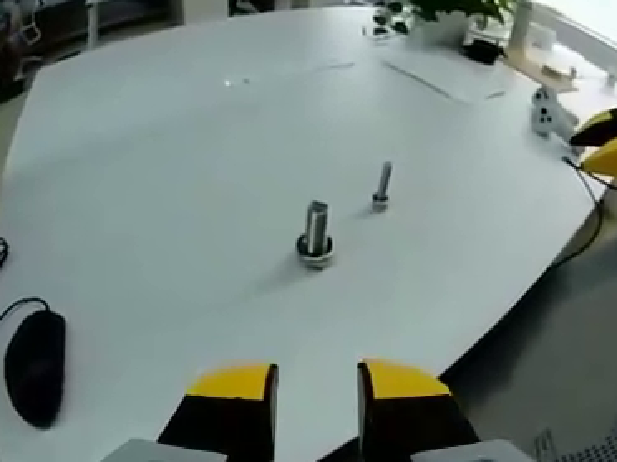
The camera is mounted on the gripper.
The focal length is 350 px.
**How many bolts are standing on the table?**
There are two bolts standing on the table.

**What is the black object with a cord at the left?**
A computer mouse

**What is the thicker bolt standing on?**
The white table

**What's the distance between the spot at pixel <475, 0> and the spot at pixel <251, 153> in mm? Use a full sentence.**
In the real scene, the spot at pixel <475, 0> and the spot at pixel <251, 153> are separated by 845 mm, point to point.

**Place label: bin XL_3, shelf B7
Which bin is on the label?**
Bin XL_3

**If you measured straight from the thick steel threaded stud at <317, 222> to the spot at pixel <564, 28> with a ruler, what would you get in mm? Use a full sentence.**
The 3D distance between the thick steel threaded stud at <317, 222> and the spot at pixel <564, 28> comes to 2771 mm.

